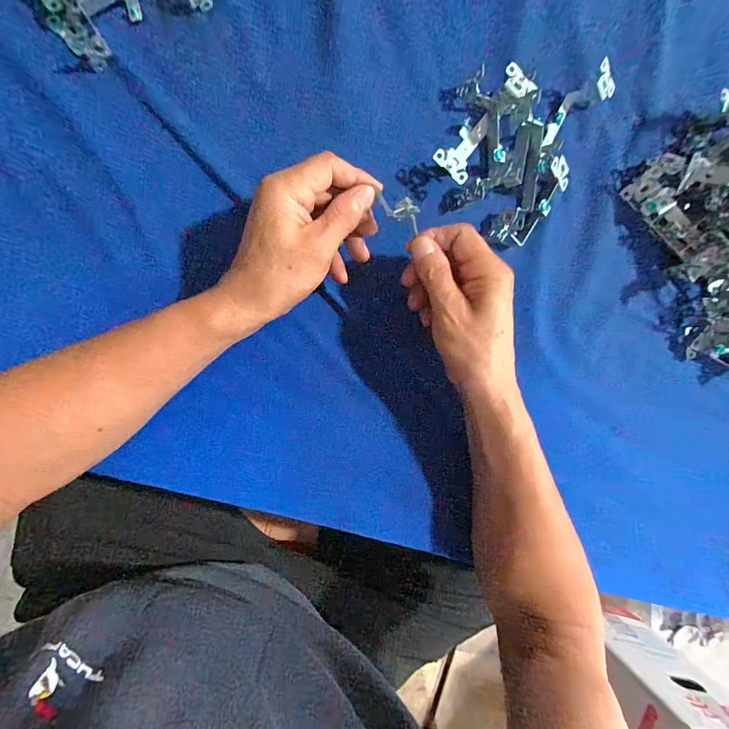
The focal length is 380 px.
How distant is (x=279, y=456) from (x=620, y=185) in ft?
1.38

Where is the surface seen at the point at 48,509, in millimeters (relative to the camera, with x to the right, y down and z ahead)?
(-280, 128, 335)

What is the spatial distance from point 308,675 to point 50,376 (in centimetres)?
25.9

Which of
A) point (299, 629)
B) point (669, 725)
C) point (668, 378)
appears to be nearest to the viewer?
point (299, 629)

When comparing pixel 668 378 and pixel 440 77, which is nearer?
pixel 440 77

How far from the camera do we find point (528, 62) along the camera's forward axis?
0.33 m

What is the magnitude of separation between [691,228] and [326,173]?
1.127 feet

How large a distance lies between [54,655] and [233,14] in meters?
0.44

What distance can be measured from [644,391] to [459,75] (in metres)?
0.60

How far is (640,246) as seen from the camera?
0.37 meters

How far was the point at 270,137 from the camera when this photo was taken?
322 millimetres

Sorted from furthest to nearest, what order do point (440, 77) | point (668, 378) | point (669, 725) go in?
1. point (669, 725)
2. point (668, 378)
3. point (440, 77)

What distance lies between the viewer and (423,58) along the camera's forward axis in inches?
12.88

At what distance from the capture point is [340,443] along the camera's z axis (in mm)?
384

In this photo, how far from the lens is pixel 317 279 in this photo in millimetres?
268

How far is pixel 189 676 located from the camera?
20.7 cm

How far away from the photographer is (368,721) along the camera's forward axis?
0.736ft

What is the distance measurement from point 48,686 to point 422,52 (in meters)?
0.48

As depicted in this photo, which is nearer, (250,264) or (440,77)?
(250,264)

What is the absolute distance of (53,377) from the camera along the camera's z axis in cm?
25.2

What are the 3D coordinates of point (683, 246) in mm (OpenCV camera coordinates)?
(302, -111, 357)

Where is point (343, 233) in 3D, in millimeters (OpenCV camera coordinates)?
(-15, -93, 267)
